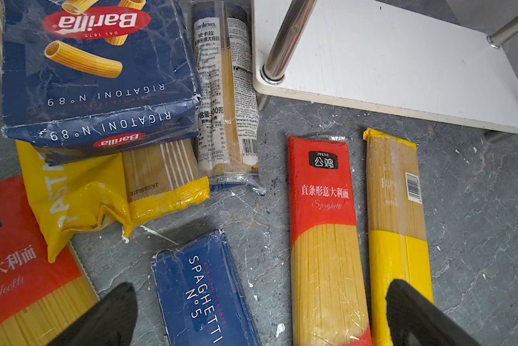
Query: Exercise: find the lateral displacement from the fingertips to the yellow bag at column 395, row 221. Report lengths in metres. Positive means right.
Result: 0.173
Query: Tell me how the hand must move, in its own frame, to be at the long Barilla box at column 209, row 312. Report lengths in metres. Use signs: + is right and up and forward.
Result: (-0.044, -0.129, 0.080)
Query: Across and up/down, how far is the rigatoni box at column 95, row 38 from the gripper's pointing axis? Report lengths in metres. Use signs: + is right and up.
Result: (-0.148, 0.070)
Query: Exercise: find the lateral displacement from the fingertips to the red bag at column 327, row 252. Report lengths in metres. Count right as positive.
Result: 0.075
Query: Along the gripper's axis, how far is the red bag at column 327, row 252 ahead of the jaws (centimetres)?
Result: 14.8
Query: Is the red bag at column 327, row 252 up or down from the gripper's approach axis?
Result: down
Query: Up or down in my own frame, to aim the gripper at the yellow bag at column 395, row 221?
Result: down
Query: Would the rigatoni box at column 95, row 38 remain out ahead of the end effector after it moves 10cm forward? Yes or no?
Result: yes
